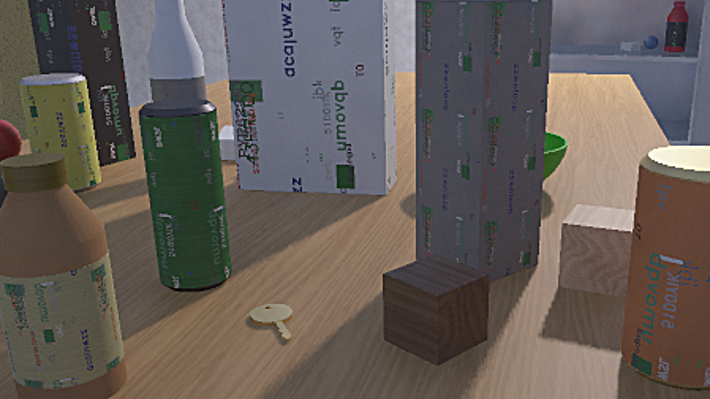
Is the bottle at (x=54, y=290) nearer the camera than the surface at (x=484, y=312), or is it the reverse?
the bottle at (x=54, y=290)
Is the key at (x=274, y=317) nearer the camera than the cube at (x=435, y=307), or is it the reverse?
the cube
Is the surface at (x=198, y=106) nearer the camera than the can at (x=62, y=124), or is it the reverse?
the surface at (x=198, y=106)
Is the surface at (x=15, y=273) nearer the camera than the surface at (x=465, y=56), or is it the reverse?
the surface at (x=15, y=273)
